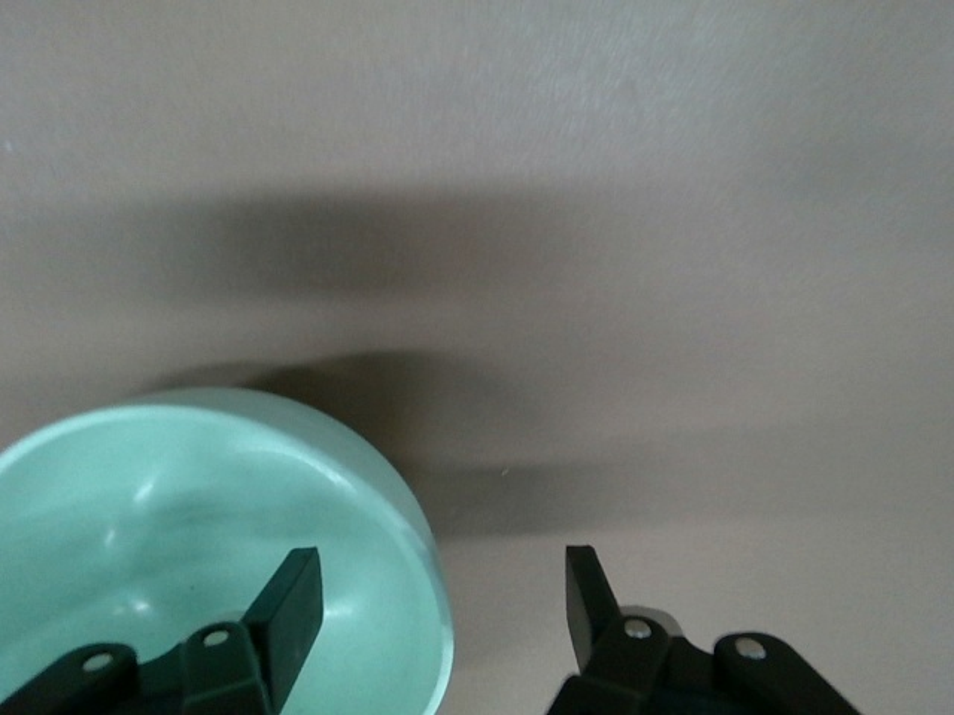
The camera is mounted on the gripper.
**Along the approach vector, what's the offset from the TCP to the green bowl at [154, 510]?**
2.8 centimeters

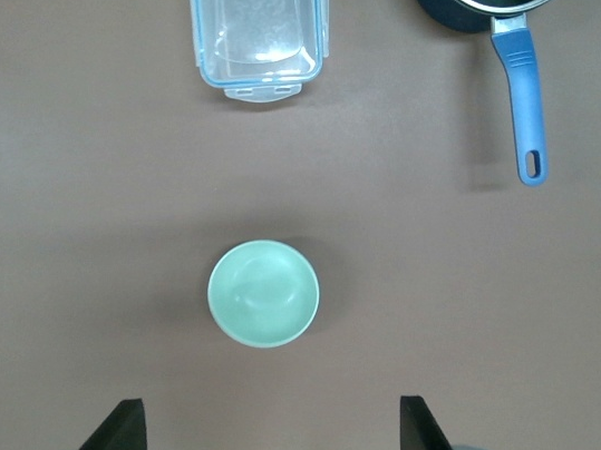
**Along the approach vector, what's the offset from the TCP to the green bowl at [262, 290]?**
40.0 centimeters

